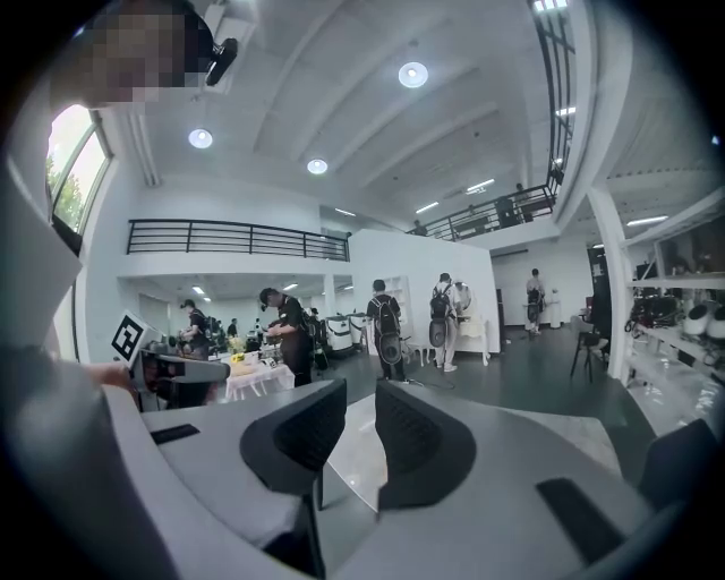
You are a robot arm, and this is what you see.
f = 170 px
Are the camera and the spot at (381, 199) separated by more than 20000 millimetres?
No
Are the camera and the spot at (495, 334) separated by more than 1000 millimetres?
Yes
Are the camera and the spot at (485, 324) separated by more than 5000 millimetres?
No
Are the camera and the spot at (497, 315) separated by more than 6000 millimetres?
No
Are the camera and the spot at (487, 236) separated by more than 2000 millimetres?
Yes
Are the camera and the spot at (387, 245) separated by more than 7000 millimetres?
No
